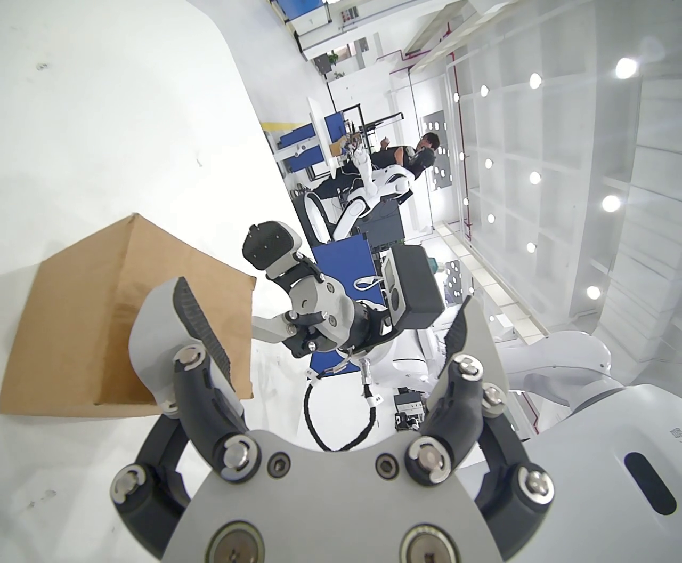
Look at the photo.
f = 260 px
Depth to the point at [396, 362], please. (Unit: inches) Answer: roughly 12.5 inches
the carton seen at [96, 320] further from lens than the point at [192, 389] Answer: yes
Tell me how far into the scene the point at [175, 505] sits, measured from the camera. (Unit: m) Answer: roughly 0.066 meters
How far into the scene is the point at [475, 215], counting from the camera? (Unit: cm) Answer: roughly 654.1 centimeters
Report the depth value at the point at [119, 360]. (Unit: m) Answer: roughly 0.088 meters
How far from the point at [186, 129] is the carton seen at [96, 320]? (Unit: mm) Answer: roughly 294 millimeters
